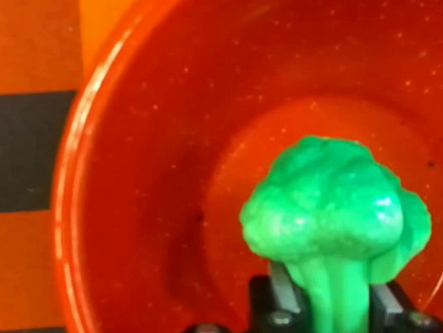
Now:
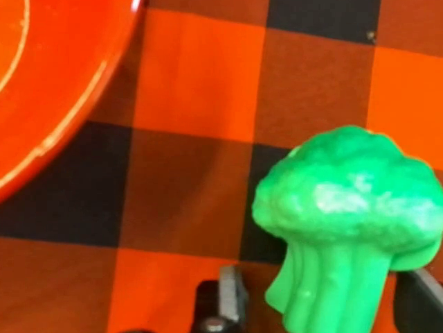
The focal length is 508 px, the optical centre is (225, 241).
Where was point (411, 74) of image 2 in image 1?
out of view
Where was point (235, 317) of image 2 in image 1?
on the gripper
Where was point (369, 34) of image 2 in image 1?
out of view
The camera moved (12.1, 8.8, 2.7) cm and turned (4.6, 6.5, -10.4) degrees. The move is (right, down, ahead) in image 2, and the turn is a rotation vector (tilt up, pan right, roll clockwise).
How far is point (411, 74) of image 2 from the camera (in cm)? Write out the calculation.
Same point in image 1: out of view, so can't triangulate
Estimated depth ~ 18.6 cm
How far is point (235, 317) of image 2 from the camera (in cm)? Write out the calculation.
Same point in image 1: it moves with the camera, so can't triangulate
Estimated depth ~ 13.2 cm
